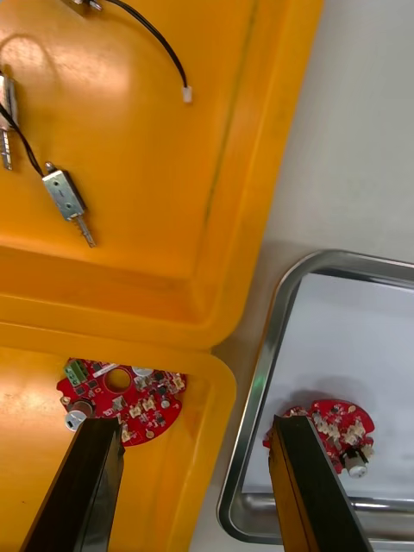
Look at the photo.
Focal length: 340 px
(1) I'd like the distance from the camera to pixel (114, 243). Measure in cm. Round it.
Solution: approximately 23 cm
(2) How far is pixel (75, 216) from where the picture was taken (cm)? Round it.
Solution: approximately 21 cm
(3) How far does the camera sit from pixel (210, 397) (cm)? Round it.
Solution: approximately 20 cm
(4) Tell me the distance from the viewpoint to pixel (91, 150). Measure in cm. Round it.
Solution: approximately 22 cm
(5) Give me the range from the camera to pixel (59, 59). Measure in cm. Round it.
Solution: approximately 20 cm
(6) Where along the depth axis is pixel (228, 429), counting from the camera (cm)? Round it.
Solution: approximately 28 cm
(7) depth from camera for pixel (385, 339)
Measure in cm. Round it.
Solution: approximately 28 cm
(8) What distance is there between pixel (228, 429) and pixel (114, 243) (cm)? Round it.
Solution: approximately 18 cm
